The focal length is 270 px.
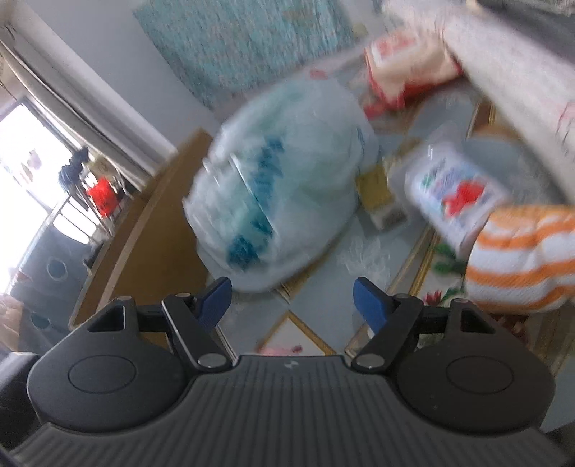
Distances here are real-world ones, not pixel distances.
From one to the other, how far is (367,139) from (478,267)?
18.4 cm

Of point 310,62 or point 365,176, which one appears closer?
point 365,176

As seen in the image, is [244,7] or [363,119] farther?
[244,7]

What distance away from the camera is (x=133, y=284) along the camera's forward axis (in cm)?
24.6

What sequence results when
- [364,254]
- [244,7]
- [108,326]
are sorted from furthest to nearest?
[244,7]
[364,254]
[108,326]

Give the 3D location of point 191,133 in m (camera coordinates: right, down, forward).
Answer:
(-0.676, -0.589, 1.659)

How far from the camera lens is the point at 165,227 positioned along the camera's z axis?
31.0 cm

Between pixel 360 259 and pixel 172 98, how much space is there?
1865 millimetres

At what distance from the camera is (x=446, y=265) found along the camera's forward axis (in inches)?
5.61

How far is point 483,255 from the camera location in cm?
10.0

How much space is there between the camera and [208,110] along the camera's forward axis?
1.866 meters

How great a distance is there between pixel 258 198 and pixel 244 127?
0.081 metres

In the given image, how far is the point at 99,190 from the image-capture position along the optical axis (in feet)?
5.802

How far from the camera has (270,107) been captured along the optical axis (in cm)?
24.9

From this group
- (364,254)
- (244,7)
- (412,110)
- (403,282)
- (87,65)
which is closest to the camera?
(403,282)

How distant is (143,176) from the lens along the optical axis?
156.2cm

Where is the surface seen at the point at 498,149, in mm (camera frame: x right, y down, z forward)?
(153, -52, 150)

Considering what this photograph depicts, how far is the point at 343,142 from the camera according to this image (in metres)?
0.234

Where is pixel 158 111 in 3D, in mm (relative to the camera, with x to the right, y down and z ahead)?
(-848, -699, 1468)

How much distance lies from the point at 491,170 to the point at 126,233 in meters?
0.626

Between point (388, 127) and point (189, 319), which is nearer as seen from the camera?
point (189, 319)

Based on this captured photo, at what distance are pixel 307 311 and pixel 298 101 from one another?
7.38 inches

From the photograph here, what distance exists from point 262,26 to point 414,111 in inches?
64.50
